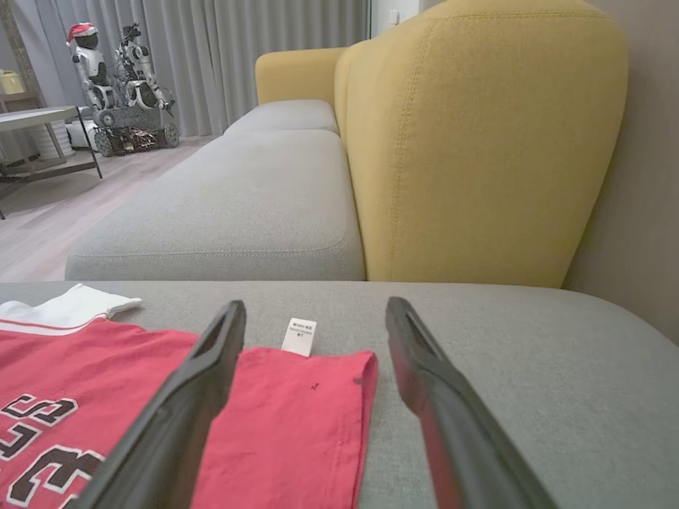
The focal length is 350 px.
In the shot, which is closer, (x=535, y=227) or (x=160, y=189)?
(x=535, y=227)

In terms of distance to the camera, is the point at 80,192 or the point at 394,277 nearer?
the point at 394,277

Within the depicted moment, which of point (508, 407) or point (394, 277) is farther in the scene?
point (394, 277)

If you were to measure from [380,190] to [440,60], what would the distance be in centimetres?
18.0

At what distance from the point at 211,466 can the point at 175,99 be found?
3919 mm

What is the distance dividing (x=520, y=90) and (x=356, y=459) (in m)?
0.44

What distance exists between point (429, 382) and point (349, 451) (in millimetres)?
175

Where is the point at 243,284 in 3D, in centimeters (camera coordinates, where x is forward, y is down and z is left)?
(44.4, 3.9, 12.5)

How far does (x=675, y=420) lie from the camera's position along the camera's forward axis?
263 mm

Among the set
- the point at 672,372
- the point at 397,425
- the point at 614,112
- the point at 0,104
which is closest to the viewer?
the point at 397,425

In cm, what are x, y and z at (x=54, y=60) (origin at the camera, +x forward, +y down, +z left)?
(318.9, -187.7, 273.4)

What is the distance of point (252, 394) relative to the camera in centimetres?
26.1

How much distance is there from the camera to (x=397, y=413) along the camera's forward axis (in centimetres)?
25.6

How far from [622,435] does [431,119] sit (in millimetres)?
373

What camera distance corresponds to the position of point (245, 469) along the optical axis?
0.21 m

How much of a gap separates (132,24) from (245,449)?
4090 millimetres

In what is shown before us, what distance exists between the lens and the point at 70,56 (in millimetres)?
3192

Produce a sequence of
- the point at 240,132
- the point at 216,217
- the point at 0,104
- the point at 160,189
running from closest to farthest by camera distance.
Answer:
1. the point at 216,217
2. the point at 160,189
3. the point at 240,132
4. the point at 0,104

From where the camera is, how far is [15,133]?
264.3 cm

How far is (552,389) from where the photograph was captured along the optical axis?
284 mm

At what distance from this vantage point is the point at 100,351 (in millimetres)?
294

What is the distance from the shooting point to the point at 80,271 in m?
0.59

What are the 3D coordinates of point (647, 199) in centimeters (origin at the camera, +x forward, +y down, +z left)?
(45.7, -6.8, -38.1)
